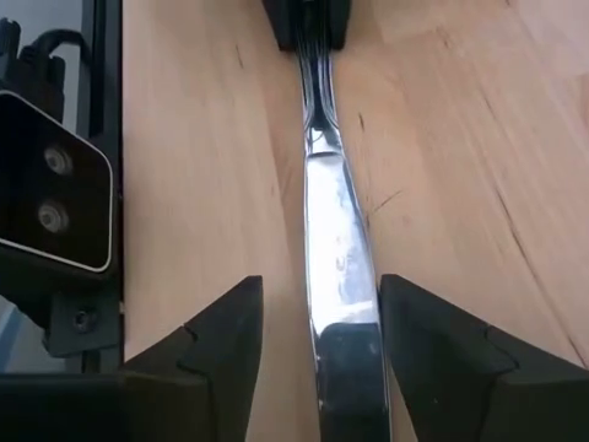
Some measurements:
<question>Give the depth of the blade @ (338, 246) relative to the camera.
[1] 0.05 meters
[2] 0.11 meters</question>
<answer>[2] 0.11 meters</answer>
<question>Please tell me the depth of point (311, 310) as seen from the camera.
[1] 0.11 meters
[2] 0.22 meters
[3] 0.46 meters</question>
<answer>[1] 0.11 meters</answer>
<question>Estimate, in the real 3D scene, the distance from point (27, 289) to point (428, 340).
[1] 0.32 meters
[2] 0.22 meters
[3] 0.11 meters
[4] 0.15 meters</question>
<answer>[3] 0.11 meters</answer>
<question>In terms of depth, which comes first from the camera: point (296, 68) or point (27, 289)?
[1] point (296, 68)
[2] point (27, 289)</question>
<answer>[2] point (27, 289)</answer>
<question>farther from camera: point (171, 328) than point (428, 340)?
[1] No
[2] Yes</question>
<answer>[2] Yes</answer>
